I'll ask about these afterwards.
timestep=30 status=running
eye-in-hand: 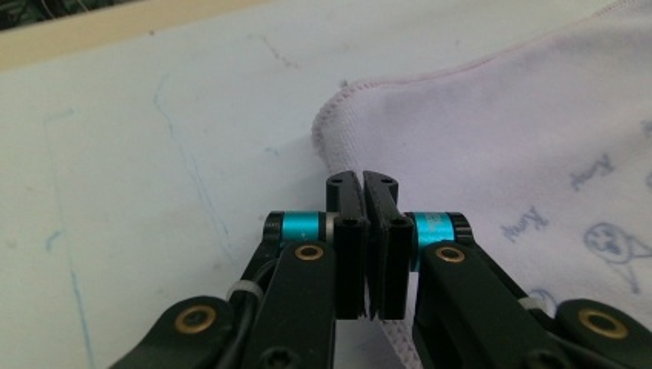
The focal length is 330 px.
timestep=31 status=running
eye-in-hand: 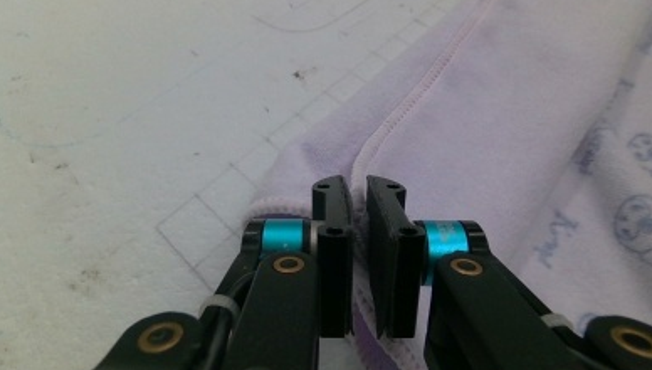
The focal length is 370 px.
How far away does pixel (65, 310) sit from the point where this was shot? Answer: 4.8 inches
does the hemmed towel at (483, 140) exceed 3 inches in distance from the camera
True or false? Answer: true
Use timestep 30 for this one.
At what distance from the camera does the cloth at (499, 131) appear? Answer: 6.5 inches
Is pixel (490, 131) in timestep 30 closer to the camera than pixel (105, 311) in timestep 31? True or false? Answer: false
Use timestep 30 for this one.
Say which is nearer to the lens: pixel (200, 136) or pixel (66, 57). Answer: pixel (200, 136)
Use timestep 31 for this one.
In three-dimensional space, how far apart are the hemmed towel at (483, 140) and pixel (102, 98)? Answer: 7.1 inches
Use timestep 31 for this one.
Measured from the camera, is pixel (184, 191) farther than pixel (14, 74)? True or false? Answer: false
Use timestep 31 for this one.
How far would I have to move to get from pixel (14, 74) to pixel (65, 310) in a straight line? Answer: 5.2 inches
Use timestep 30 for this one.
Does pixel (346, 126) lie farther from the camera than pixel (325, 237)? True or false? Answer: true
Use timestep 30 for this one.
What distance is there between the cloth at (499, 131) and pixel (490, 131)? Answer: 0.2 inches
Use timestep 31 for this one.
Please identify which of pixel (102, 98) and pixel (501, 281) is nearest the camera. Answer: pixel (501, 281)
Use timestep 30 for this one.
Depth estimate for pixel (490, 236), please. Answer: 5.4 inches
